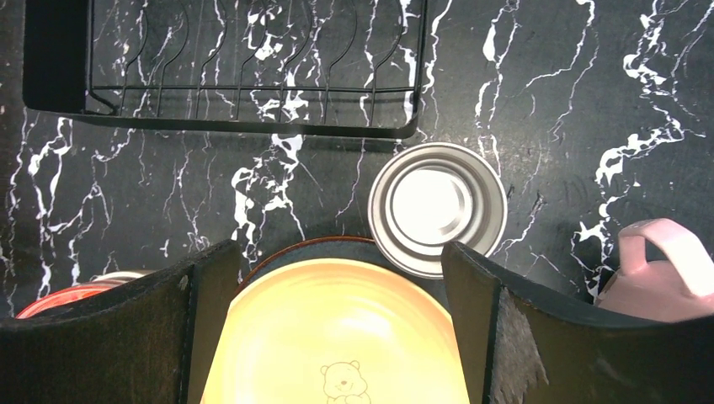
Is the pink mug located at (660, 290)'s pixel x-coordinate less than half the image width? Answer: no
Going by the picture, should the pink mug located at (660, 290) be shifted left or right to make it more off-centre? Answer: right
